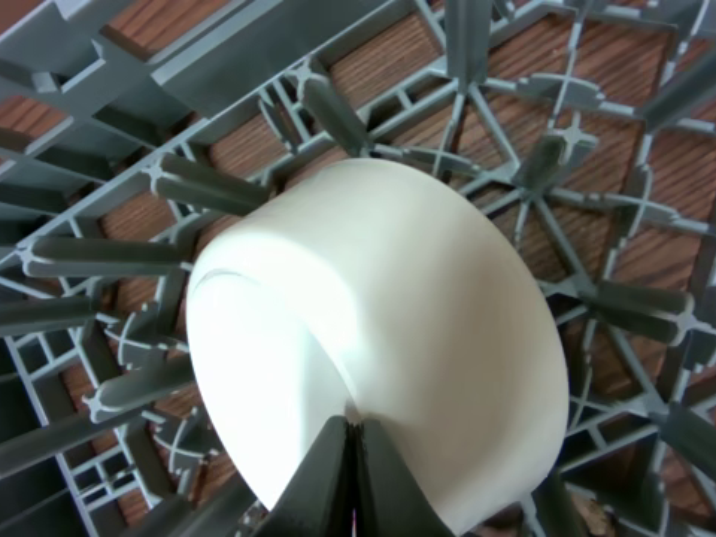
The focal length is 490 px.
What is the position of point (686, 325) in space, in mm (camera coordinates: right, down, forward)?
(78, 14, 115)

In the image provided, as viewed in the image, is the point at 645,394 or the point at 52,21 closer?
the point at 52,21

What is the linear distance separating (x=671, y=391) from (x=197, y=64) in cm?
21.9

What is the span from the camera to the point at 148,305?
0.726 ft

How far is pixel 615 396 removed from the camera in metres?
0.19

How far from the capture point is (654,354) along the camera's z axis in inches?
7.46

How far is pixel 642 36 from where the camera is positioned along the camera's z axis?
7.68 inches

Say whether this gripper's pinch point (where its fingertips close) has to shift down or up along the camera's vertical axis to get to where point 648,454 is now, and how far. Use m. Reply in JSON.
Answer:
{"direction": "down", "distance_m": 0.038}

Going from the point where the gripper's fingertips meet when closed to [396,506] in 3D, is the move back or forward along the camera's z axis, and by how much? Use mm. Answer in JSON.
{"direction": "back", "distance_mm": 34}

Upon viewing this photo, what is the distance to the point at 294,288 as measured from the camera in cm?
10.4

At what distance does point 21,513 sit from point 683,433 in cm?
27.2

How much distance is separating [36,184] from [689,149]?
28.0 centimetres

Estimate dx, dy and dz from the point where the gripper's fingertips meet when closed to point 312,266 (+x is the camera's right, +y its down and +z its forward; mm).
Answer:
(-8, -35, 8)

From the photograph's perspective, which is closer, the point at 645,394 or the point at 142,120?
the point at 645,394

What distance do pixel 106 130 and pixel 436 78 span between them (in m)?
0.14

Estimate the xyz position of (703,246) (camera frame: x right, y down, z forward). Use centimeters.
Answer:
(13.5, -0.8, 19.0)

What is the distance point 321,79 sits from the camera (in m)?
0.13

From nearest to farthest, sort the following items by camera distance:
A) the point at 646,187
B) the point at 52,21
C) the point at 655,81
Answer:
1. the point at 52,21
2. the point at 646,187
3. the point at 655,81

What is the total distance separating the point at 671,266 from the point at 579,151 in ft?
0.34

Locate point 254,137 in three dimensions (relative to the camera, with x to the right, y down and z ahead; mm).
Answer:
(-50, -63, 231)

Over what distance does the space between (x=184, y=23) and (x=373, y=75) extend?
103 mm

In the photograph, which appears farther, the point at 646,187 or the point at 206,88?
the point at 206,88

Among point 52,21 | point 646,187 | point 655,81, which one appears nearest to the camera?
point 52,21

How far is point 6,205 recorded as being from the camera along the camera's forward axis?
21.2 centimetres

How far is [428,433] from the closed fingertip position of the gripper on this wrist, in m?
0.02

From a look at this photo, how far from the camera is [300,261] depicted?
10.5 cm

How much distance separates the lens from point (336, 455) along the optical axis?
76mm
